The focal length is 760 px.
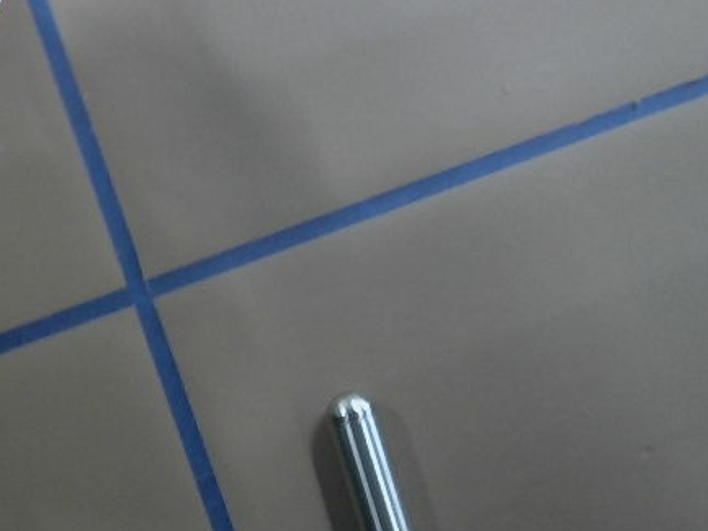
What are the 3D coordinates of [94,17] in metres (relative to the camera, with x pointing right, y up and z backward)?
(-0.130, 0.124, -0.373)

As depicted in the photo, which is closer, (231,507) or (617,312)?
(231,507)

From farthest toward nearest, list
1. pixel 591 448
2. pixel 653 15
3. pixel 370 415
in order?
pixel 653 15 → pixel 591 448 → pixel 370 415

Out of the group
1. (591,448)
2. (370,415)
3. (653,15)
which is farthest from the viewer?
(653,15)

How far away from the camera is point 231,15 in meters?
0.38

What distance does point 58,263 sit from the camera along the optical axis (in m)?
0.36

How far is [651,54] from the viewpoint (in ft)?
1.32

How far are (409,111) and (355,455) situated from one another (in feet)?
0.56

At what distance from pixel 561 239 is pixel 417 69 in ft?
0.37

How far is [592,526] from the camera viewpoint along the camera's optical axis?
1.231 ft

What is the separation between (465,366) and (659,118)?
0.529 ft

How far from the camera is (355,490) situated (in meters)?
0.35

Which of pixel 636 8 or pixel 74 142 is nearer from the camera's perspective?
pixel 74 142

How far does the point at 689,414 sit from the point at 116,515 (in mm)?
282

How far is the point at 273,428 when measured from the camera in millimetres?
364

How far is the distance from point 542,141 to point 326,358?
0.505 feet

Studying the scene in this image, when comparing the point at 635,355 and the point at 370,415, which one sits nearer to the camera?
the point at 370,415

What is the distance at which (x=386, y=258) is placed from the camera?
377mm

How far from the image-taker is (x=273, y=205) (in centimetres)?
37.4

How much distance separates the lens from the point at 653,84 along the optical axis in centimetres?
40.0

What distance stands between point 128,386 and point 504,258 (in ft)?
0.64

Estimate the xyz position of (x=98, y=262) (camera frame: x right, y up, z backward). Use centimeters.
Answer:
(-12.4, 0.2, -36.2)

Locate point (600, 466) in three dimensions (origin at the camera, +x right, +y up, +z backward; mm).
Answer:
(119, -98, -378)
